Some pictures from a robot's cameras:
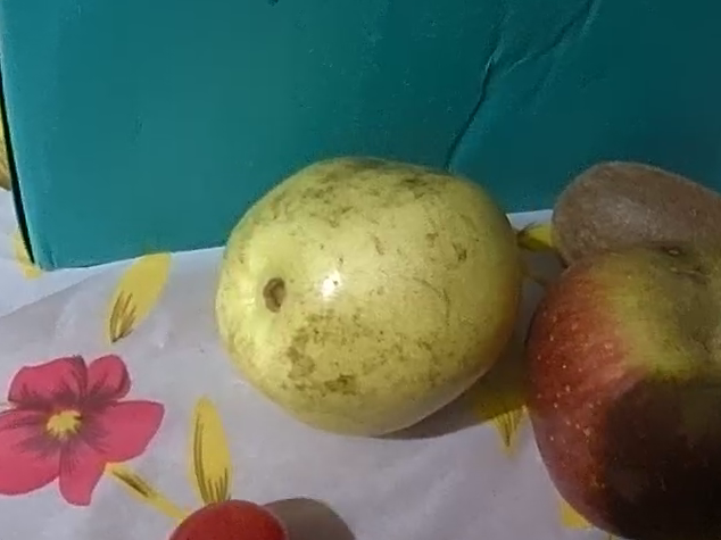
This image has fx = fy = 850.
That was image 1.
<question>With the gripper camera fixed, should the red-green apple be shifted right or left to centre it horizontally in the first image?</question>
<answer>left</answer>
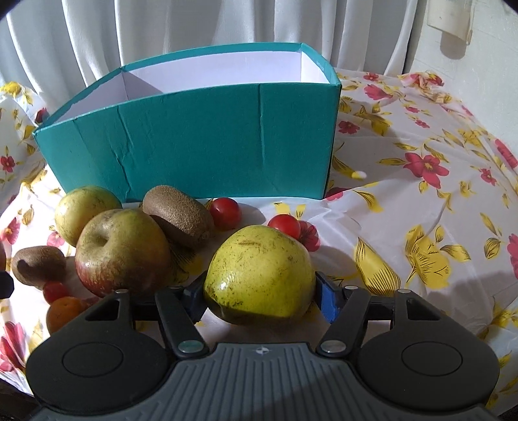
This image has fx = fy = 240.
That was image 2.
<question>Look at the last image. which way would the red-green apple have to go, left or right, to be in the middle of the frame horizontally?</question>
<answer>right</answer>
